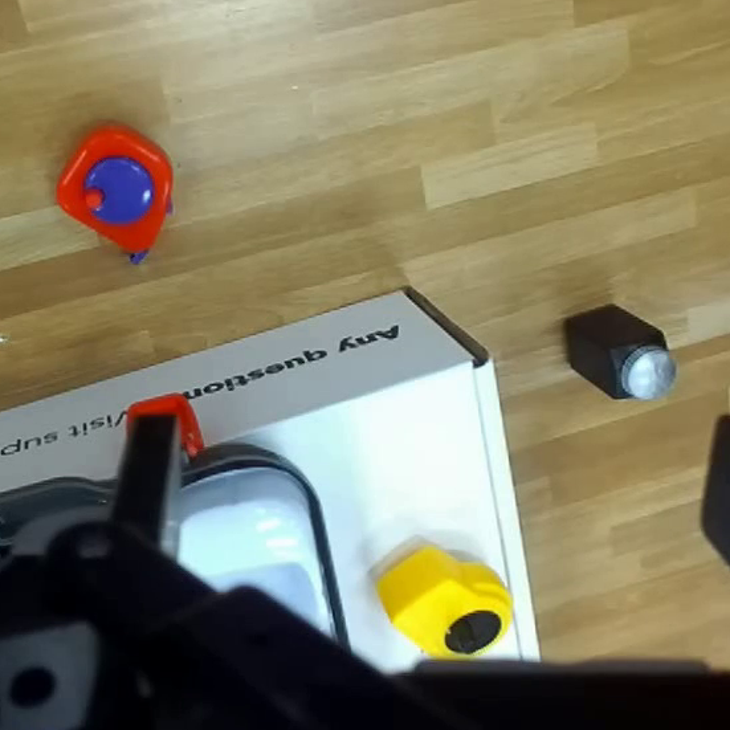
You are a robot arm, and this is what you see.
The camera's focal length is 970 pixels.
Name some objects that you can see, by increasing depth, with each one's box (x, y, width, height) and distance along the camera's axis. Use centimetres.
- yellow tape measure: [376, 546, 137, 112]; 48.8 cm
- white round object: [620, 346, 56, 54]; 54.3 cm

